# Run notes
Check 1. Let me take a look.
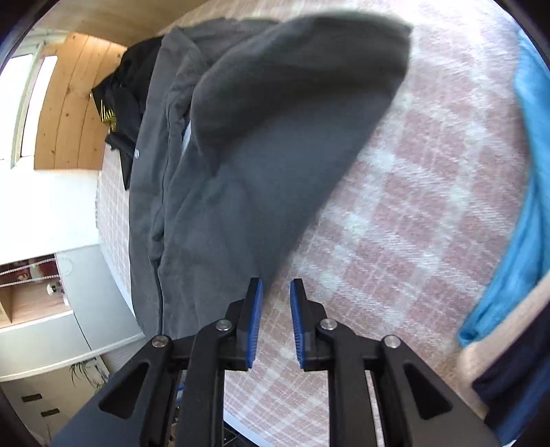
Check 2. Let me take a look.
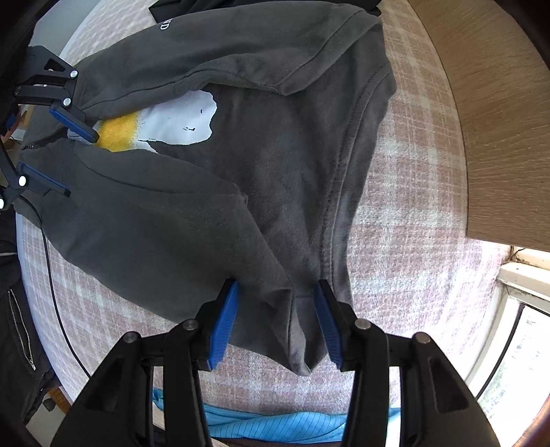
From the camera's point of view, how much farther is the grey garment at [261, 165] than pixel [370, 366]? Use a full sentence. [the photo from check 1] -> From the viewpoint, the grey garment at [261, 165] is farther than pixel [370, 366] by approximately 57 mm.
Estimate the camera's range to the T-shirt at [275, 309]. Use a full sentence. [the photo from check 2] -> The range from the camera to the T-shirt at [275, 309] is 143 mm.
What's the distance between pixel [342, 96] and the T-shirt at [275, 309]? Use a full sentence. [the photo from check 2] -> In the real scene, pixel [342, 96] and the T-shirt at [275, 309] are separated by 165 mm, point to point.
